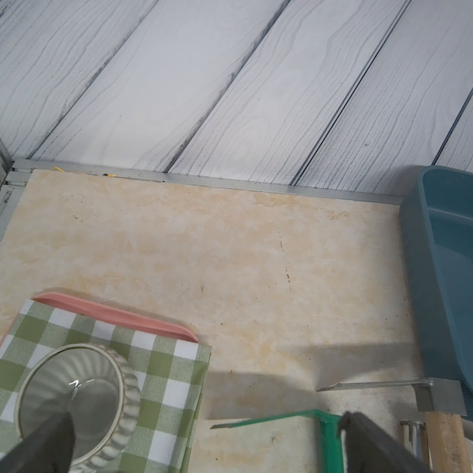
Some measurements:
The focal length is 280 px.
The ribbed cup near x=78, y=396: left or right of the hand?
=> Left.
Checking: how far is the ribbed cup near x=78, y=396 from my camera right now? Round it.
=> 11 in.
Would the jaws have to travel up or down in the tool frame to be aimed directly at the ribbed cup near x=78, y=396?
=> Down.
